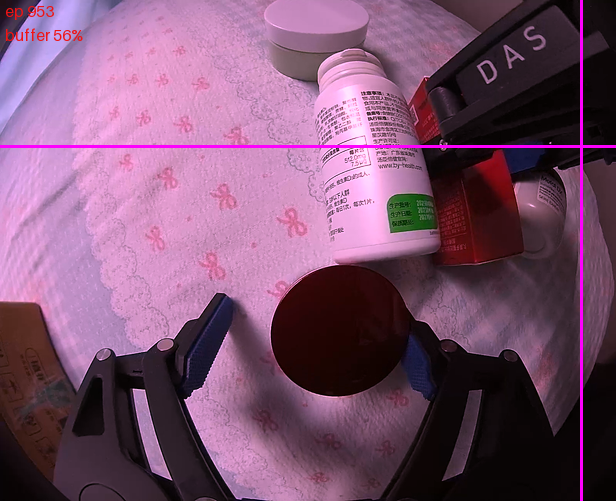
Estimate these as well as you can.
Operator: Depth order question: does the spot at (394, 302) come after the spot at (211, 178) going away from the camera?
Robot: No.
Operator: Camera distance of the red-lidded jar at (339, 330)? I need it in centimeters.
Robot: 7.9 centimeters.
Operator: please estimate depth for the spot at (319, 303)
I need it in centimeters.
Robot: 8.0 centimeters.
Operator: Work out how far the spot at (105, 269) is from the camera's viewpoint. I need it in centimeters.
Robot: 11.0 centimeters.
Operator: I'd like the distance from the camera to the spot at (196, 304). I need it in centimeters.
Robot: 11.2 centimeters.
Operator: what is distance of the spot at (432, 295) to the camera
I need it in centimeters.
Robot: 11.6 centimeters.
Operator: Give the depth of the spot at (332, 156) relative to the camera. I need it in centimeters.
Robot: 9.5 centimeters.
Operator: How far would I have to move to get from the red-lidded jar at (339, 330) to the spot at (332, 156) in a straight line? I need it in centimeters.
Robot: 6.9 centimeters.
